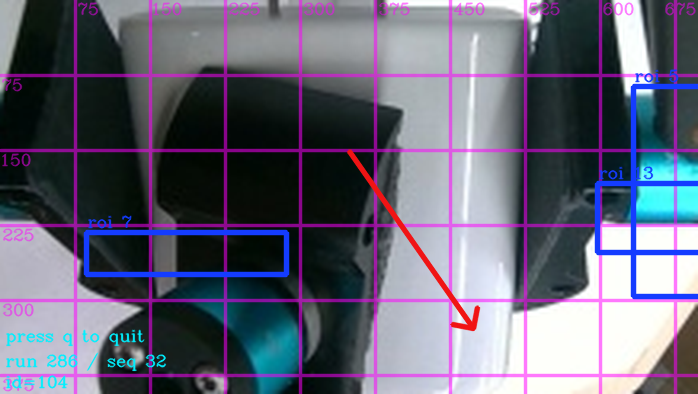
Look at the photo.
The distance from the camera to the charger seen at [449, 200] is 8.9 centimetres.
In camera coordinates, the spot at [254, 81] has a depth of 8.5 centimetres.
